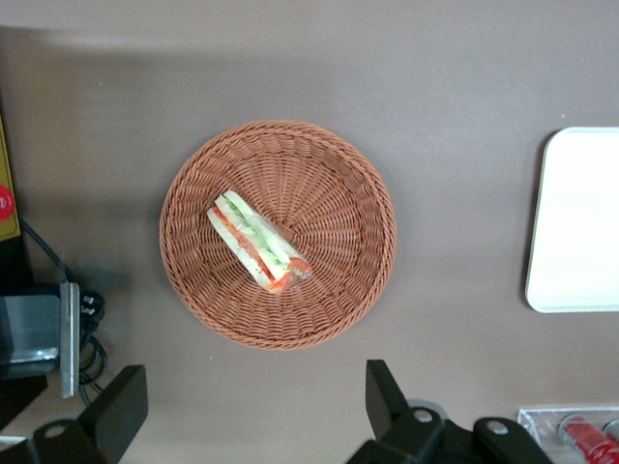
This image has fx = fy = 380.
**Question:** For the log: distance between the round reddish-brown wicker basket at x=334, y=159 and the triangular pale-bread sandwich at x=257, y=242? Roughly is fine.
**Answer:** About 145 millimetres

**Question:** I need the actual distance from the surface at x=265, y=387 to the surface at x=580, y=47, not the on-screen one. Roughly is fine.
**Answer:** About 642 millimetres

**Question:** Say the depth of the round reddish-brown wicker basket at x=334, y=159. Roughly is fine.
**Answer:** About 473 millimetres

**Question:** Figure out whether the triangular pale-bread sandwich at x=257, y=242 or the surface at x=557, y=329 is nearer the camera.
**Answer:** The triangular pale-bread sandwich at x=257, y=242

